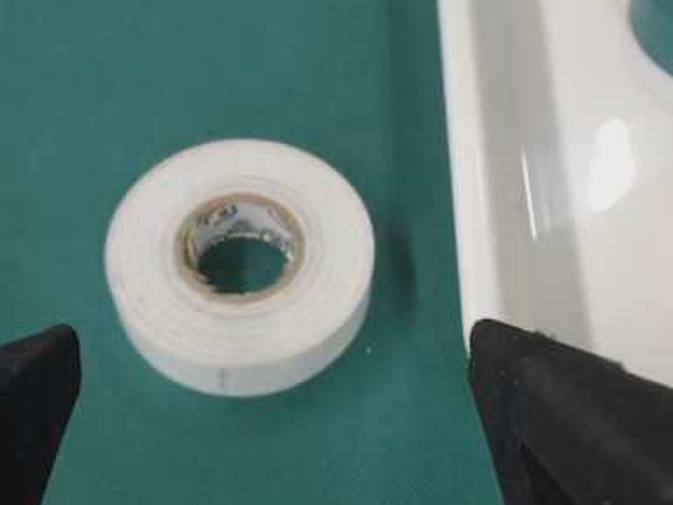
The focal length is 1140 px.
Along the viewing direction, how far away is pixel <58, 153>? Roughly is fine.
=> Close to 0.36 m.
Which of pixel <382, 430> or pixel <644, 467> is the shorter distance from the camera?
=> Going with pixel <644, 467>.
Pixel <288, 67> or pixel <177, 404>: which one is nearer the camera?
=> Pixel <177, 404> is the nearer one.
So is the white tape roll seen at <242, 262> further from the camera than 0.2 m, would you say? Answer yes or no.
=> Yes.
Could you work out the distance between pixel <58, 153> and the white tape roll seen at <242, 262>? Roughly is fine.
=> I'd say 0.07 m.
the depth at pixel <456, 397>? Roughly is fine.
=> About 0.31 m.
Estimate the distance between the camera and pixel <344, 458>. Roughly is fine.
=> Somewhere near 0.30 m.
